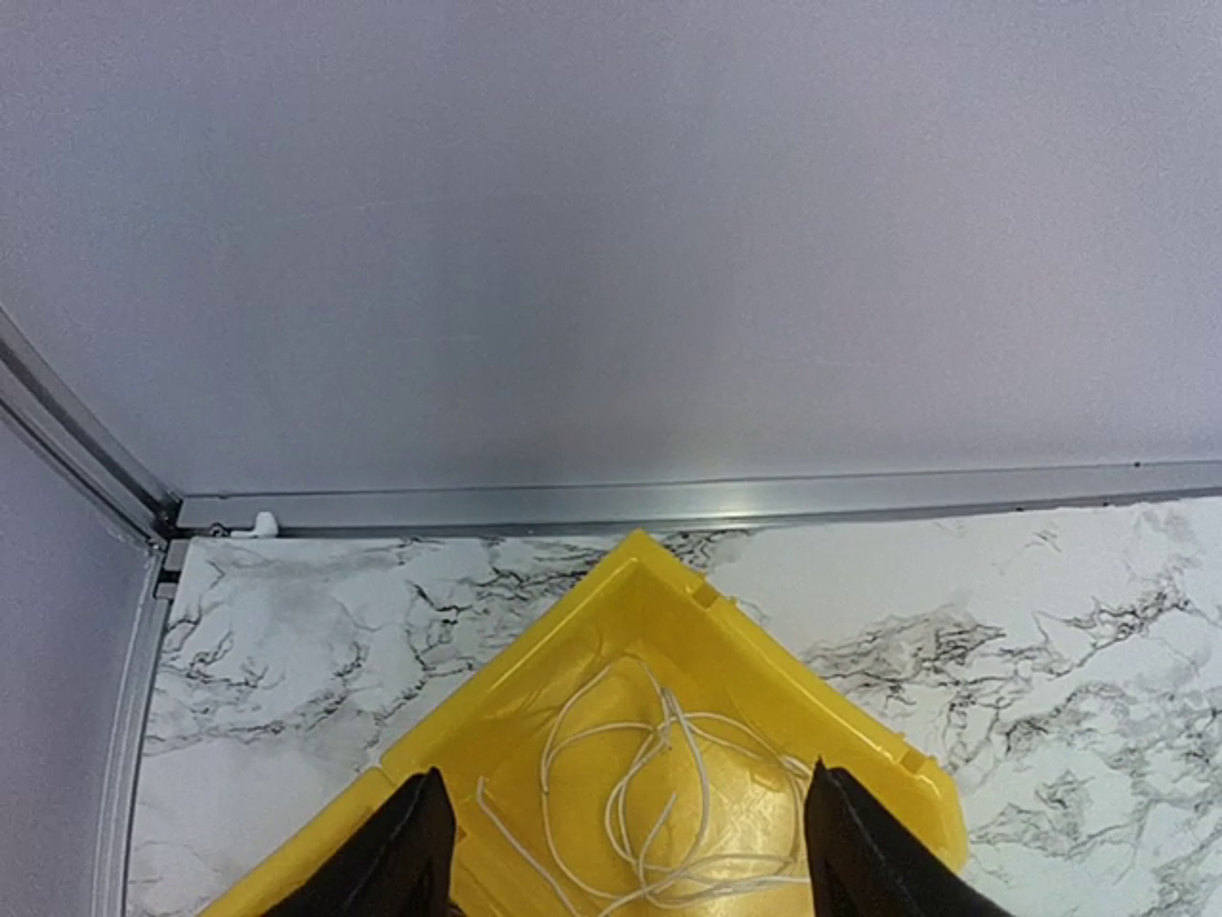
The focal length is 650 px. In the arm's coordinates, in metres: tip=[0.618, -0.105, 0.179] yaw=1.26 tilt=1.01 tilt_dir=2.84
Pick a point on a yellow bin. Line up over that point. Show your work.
Yellow bin: at (642, 606)
Where the gripper would land: (639, 831)
Offset right in the picture ≈ 0.003 m
Offset up in the picture ≈ 0.083 m
Picture right, in the arm's axes = (cos(yaw), sin(yaw)) = (cos(1.26), sin(1.26)) = (0.306, 0.952)
Picture up, in the arm's axes = (-sin(yaw), cos(yaw)) = (-0.952, 0.306)
Move = offset right × picture right + offset up × picture up = 0.003 × (0.306, 0.952) + 0.083 × (-0.952, 0.306) = (-0.078, 0.028) m
Goal = tip + move = (0.618, -0.105) + (-0.078, 0.028) = (0.540, -0.077) m
Length of the move = √((-0.078)² + 0.028²) = 0.083 m
Lined up already (within 0.02 m)? 0.083 ≥ 0.02, so no
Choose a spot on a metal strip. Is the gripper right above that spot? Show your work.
Metal strip: at (739, 505)
Where the gripper would land: (639, 831)
Offset right in the picture ≈ 0.052 m
Offset up in the picture ≈ 0.154 m
Picture right, in the arm's axes = (cos(yaw), sin(yaw)) = (cos(1.26), sin(1.26)) = (0.306, 0.952)
Picture up, in the arm's axes = (-sin(yaw), cos(yaw)) = (-0.952, 0.306)
Move = offset right × picture right + offset up × picture up = 0.052 × (0.306, 0.952) + 0.154 × (-0.952, 0.306) = (-0.131, 0.097) m
Goal = tip + move = (0.618, -0.105) + (-0.131, 0.097) = (0.487, -0.008) m
Length of the move = √((-0.131)² + 0.097²) = 0.163 m
Lined up (within 0.02 m)? 0.163 ≥ 0.02, so no
